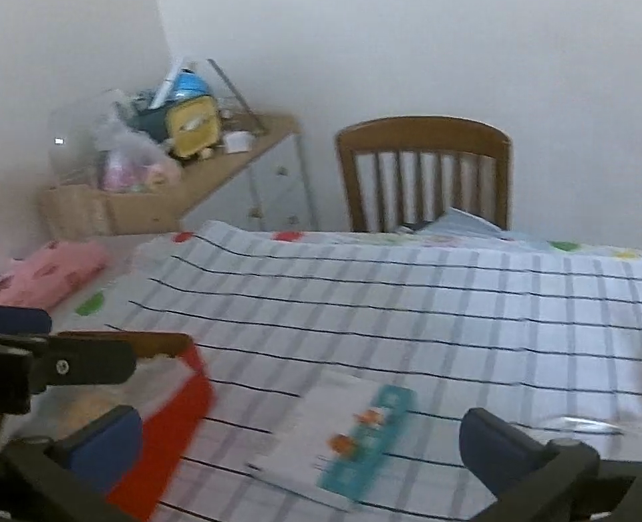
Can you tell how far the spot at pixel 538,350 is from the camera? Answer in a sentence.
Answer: Measured from the camera, the spot at pixel 538,350 is 41.7 centimeters away.
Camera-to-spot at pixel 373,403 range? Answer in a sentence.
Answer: In camera coordinates, the spot at pixel 373,403 has a depth of 36.9 centimeters.
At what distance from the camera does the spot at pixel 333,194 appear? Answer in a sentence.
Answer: The spot at pixel 333,194 lies at roughly 138.3 centimeters from the camera.
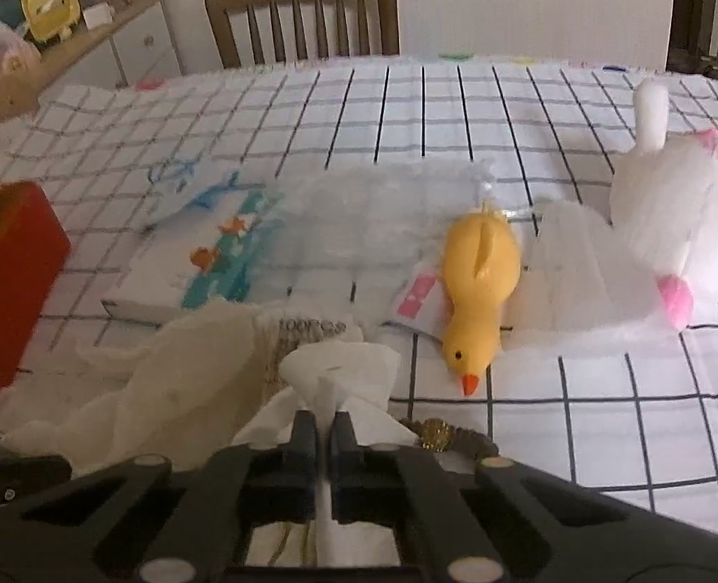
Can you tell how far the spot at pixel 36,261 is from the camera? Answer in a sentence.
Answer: Measured from the camera, the spot at pixel 36,261 is 32.0 centimeters away.
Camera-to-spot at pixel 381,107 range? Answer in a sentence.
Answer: In camera coordinates, the spot at pixel 381,107 has a depth of 46.6 centimeters.
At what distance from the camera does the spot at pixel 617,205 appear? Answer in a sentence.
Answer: The spot at pixel 617,205 lies at roughly 28.0 centimeters from the camera.
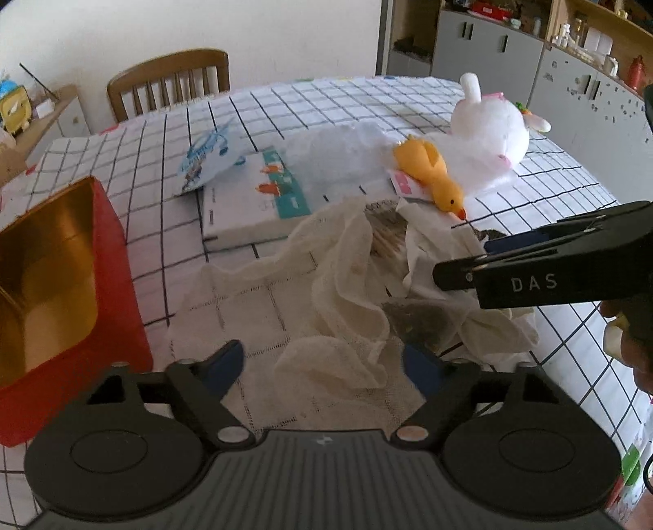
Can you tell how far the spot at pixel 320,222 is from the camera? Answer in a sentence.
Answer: Measured from the camera, the spot at pixel 320,222 is 20.6 centimeters away.
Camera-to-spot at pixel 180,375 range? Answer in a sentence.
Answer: In camera coordinates, the spot at pixel 180,375 has a depth of 8.2 centimeters.
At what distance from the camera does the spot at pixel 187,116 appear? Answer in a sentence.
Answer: The spot at pixel 187,116 lies at roughly 40.3 centimeters from the camera.
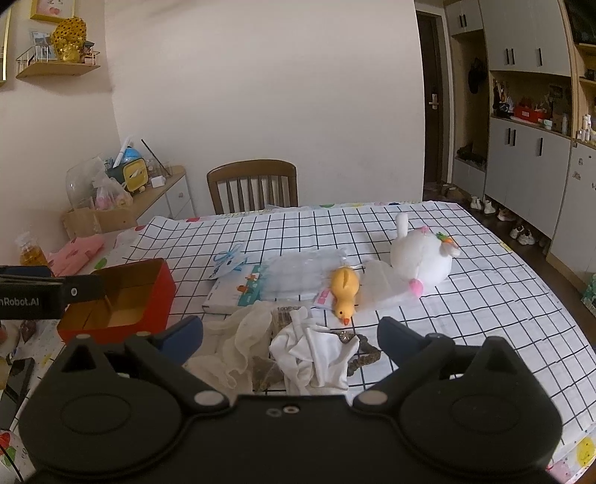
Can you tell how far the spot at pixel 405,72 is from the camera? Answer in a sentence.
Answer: Measured from the camera, the spot at pixel 405,72 is 108.1 centimeters away.
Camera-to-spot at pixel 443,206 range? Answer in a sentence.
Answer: In camera coordinates, the spot at pixel 443,206 has a depth of 68.2 centimeters.
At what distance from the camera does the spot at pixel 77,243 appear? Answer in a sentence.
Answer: The spot at pixel 77,243 lies at roughly 67.5 centimeters from the camera.
